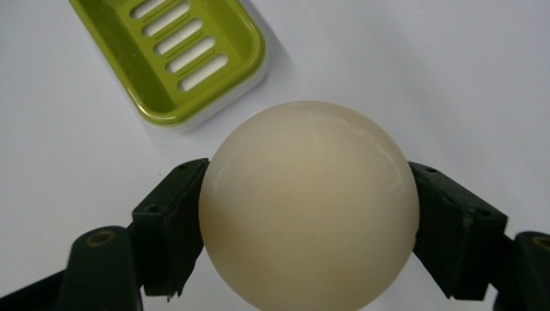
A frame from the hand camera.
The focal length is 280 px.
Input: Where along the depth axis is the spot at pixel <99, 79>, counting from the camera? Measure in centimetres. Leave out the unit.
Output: 22.0
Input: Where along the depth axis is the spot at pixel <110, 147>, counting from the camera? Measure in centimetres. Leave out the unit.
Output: 21.4
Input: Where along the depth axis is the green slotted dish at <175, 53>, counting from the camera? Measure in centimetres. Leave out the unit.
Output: 20.6
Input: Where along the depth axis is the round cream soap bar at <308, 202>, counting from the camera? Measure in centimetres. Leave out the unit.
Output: 7.5
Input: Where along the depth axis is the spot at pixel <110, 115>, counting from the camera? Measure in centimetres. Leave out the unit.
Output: 21.7
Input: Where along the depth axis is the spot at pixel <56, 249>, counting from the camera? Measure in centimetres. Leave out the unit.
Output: 21.0
